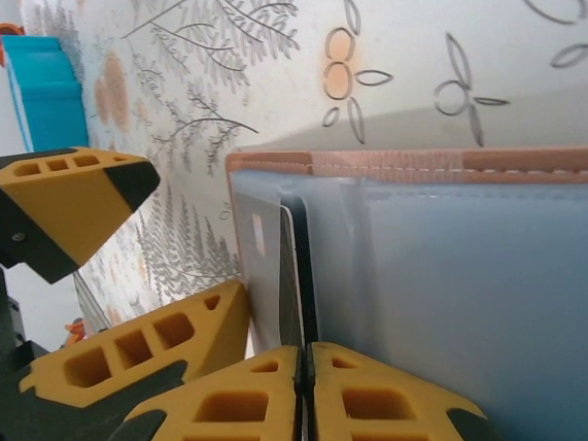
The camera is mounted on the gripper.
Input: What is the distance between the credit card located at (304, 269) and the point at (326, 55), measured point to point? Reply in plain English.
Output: Approximately 54 mm.
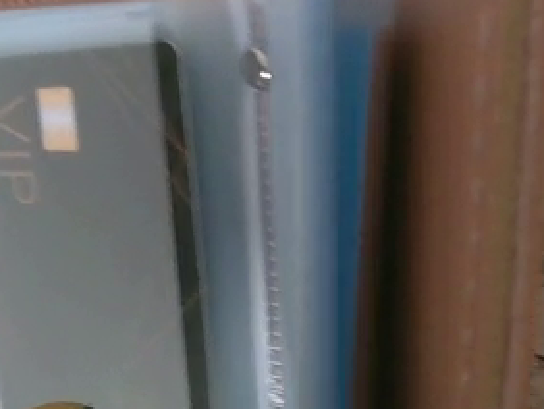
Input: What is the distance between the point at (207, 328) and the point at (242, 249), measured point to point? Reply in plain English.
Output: Approximately 17 mm.
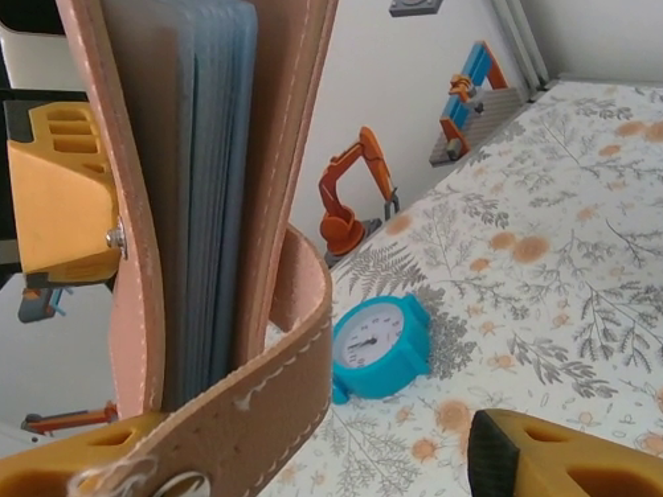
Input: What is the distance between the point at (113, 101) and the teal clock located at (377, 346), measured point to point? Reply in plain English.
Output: Approximately 494 mm.
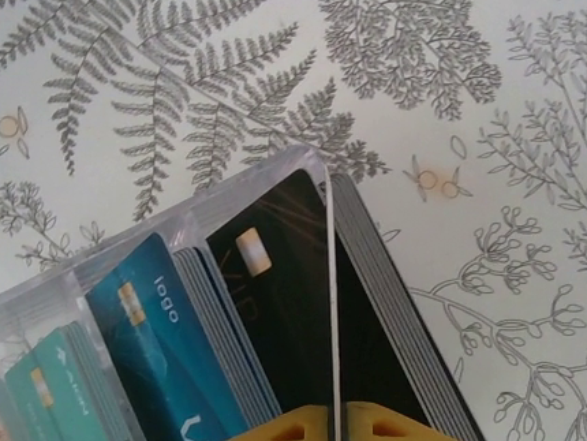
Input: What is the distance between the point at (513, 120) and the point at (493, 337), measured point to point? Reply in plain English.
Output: Approximately 82 mm.
